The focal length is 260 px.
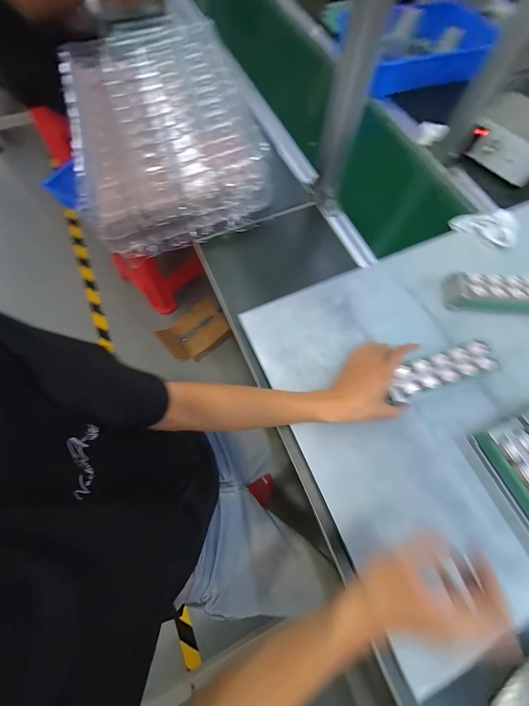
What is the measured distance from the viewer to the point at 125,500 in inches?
18.71

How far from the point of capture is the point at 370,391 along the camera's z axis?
365mm

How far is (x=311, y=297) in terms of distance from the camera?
1.582ft

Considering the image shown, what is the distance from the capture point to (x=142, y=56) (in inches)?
25.11

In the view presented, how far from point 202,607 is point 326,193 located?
0.889 meters

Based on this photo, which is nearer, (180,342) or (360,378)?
(360,378)

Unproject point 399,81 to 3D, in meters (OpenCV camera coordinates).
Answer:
(0.389, -0.777, 0.741)

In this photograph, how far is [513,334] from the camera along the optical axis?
473mm

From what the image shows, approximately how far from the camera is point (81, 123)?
0.555 meters

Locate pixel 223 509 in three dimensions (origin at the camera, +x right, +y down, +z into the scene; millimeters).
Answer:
(-81, 306, 505)

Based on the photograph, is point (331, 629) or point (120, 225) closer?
point (331, 629)

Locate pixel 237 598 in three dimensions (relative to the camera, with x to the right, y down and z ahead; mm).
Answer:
(-52, 473, 499)

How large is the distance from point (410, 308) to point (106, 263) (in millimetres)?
1616

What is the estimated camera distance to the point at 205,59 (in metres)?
0.626

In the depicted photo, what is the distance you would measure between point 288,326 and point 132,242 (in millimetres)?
368

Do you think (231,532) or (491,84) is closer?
(231,532)

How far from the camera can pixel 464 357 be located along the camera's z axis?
0.408 meters

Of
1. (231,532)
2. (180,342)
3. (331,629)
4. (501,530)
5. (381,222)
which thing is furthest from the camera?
(180,342)

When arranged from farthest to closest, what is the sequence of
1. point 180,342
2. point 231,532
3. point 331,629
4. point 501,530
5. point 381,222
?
point 180,342, point 381,222, point 231,532, point 501,530, point 331,629

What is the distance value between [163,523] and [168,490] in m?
0.053

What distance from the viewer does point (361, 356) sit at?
41.2 centimetres

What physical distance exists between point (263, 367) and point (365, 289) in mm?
244

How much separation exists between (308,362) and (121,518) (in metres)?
0.437
